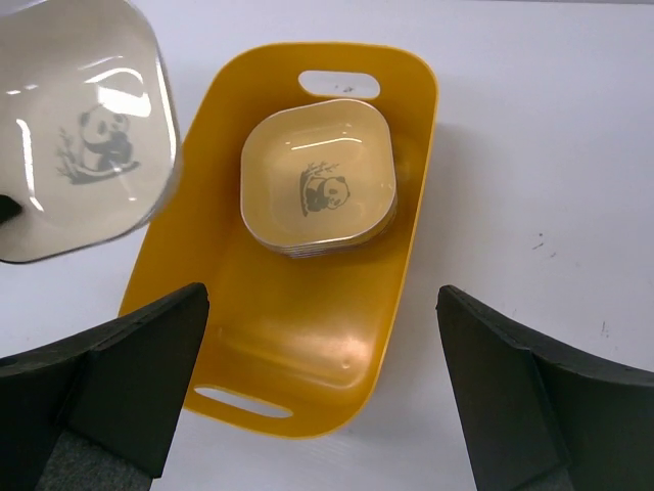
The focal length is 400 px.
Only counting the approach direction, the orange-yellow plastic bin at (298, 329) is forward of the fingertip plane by 0.104 m.
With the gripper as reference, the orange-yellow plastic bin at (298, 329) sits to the left.
